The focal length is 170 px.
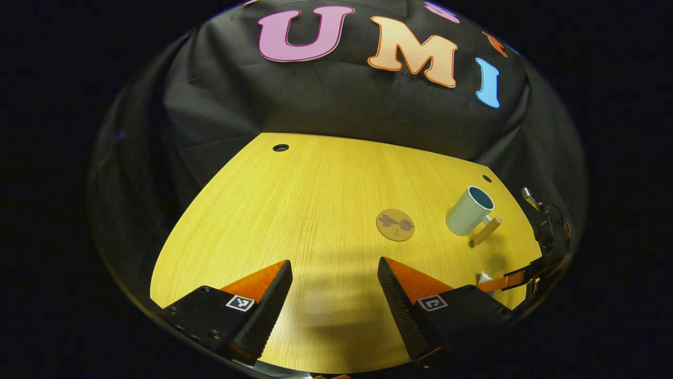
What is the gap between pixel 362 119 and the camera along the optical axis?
0.52 metres

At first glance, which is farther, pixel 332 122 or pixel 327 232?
pixel 332 122

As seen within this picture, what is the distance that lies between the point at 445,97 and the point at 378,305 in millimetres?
704

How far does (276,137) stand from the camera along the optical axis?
0.54 meters

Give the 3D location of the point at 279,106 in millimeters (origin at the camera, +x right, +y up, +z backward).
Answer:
(-205, 349, -498)

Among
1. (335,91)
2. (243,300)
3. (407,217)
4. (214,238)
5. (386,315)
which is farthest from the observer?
(335,91)

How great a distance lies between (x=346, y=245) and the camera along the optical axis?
259 mm

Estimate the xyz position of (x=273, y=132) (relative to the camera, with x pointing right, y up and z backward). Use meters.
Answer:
(-0.249, 0.269, -0.580)

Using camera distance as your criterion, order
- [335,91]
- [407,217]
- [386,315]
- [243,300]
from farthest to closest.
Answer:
[335,91], [407,217], [386,315], [243,300]

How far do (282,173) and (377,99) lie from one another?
406 mm

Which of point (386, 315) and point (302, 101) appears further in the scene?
point (302, 101)

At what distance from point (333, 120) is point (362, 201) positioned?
0.37 m

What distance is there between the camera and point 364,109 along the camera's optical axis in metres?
0.49

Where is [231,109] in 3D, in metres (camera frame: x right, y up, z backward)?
(-0.415, 0.370, -0.482)

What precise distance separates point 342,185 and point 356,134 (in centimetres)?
29.9

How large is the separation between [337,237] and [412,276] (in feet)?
0.58

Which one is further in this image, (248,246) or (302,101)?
(302,101)

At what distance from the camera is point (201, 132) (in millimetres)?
495

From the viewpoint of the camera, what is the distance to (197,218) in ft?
0.82

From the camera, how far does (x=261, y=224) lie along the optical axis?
26.8 cm

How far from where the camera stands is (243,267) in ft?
0.67

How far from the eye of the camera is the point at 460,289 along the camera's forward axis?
0.213 feet

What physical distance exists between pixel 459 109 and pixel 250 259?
31.55 inches
